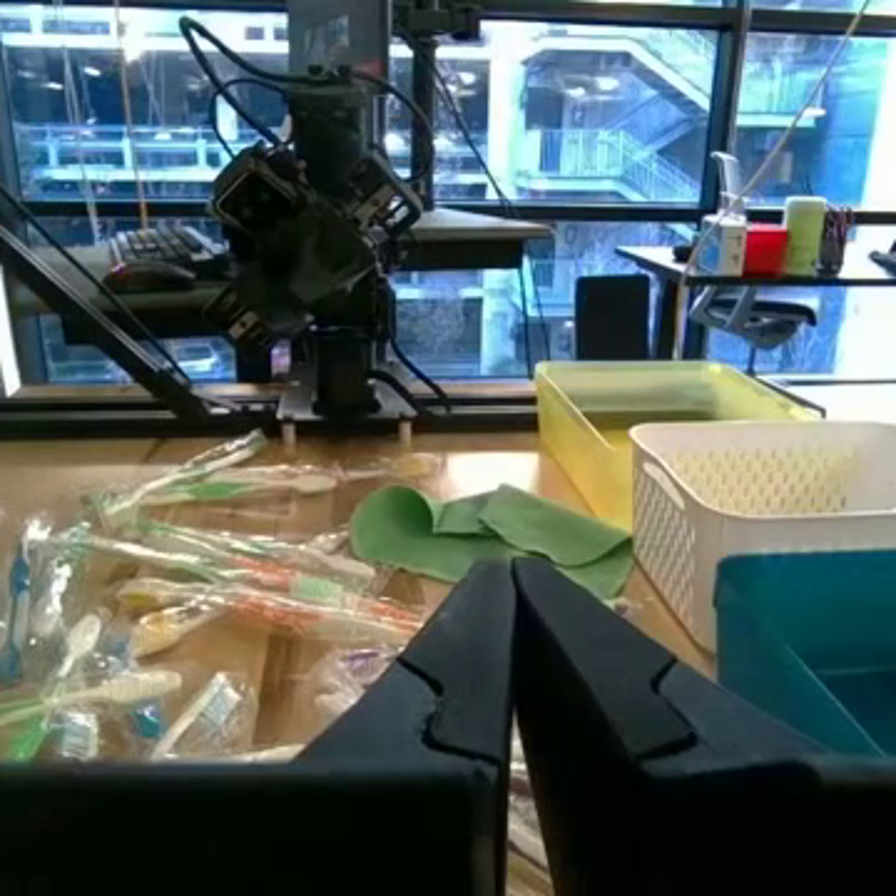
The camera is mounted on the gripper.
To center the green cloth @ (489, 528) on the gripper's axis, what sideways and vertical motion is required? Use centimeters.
1.9 centimeters right, 18.4 centimeters down
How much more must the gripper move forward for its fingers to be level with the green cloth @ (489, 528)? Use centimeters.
39.1 centimeters
